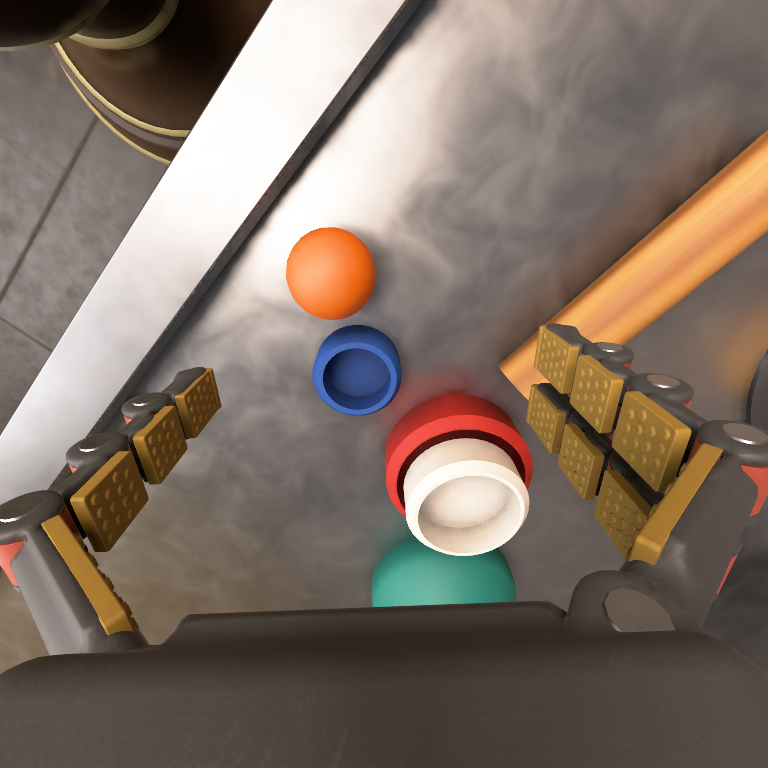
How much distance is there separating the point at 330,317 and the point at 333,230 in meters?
0.063

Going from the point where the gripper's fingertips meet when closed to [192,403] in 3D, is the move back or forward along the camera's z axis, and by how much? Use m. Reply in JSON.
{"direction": "back", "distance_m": 0.022}

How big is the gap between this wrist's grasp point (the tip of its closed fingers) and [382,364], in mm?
207

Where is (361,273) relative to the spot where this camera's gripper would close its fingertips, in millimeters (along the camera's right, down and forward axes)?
(-12, -78, 119)

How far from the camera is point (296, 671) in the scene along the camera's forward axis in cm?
4.3

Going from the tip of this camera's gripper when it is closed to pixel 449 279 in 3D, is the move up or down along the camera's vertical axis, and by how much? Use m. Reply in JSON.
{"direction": "up", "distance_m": 0.090}

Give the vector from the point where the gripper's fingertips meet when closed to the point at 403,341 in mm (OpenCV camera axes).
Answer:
(22, -38, 205)

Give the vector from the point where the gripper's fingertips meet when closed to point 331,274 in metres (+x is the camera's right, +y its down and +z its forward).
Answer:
(-0.033, -0.075, 0.110)

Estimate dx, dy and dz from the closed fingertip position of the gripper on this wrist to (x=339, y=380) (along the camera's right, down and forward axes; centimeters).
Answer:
(-3.9, -0.2, 21.3)

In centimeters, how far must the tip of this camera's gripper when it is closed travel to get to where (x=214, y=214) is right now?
20.5

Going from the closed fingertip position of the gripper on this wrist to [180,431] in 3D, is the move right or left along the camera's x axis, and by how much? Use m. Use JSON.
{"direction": "left", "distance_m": 0.067}

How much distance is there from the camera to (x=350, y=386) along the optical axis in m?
0.385

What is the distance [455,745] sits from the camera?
0.121ft

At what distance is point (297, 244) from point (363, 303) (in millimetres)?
64

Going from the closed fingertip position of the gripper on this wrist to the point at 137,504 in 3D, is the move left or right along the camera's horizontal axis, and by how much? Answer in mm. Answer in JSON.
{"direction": "left", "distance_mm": 67}

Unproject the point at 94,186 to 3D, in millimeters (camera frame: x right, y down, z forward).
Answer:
(-728, -497, 1005)

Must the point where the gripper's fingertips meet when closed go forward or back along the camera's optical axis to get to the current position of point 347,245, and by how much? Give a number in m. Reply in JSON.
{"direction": "forward", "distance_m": 0.115}

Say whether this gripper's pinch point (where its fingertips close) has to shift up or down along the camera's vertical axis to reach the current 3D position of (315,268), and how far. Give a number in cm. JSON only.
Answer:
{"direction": "up", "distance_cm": 7.9}

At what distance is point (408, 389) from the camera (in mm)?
395

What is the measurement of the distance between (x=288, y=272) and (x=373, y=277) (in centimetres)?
6.3
